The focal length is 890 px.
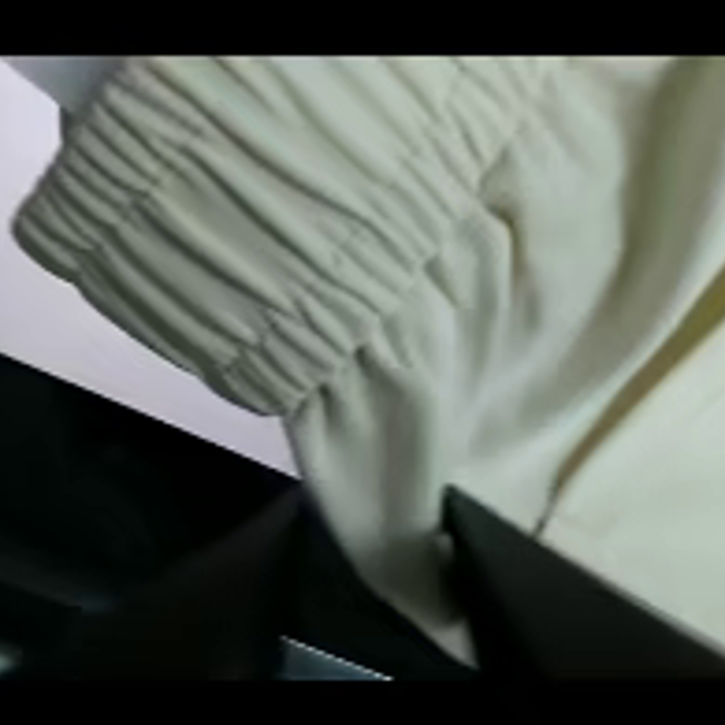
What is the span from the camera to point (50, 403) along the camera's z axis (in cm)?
21.2

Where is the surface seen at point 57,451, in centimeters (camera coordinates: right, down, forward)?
(-7.3, 2.2, 21.4)

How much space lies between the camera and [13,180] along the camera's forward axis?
0.202 meters

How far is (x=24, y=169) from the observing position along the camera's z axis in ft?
0.662

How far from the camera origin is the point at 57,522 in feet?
0.713

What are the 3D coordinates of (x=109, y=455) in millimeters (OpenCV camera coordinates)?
(-61, 23, 216)

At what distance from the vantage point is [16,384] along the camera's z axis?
209mm

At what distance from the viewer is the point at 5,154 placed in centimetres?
20.0

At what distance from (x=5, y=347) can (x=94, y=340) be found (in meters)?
0.020

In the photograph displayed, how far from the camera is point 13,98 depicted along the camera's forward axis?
19.8cm

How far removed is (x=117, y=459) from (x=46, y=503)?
0.020 m

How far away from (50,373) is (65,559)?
47 millimetres

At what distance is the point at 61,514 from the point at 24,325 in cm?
4.7

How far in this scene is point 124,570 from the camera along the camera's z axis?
0.222 meters

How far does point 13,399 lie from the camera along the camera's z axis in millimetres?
210

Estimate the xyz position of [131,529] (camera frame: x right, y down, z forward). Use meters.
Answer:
(-0.057, 0.042, 0.220)

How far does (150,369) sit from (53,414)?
0.083ft
